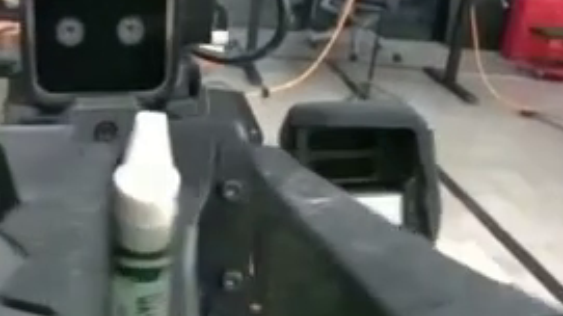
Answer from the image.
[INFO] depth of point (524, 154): 363 centimetres.
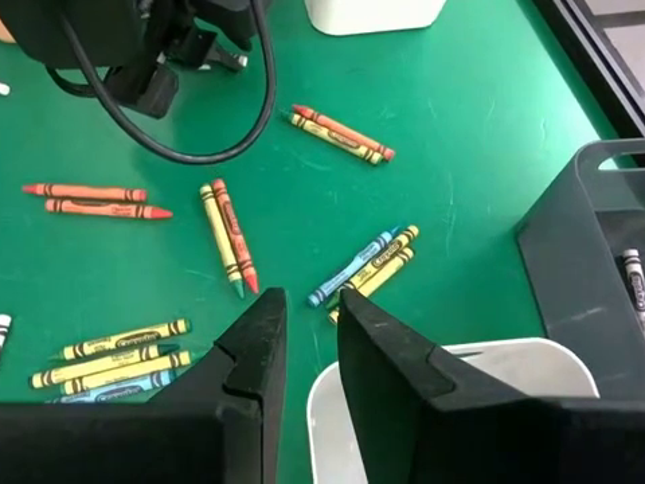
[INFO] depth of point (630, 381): 24 centimetres.
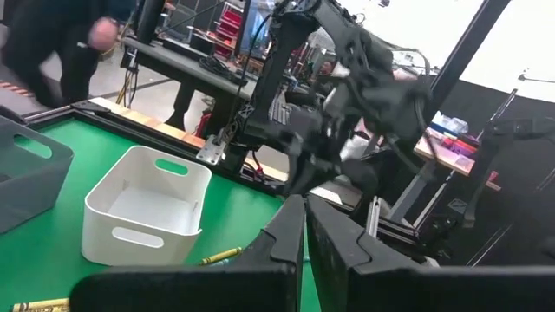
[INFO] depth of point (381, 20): 380 centimetres.
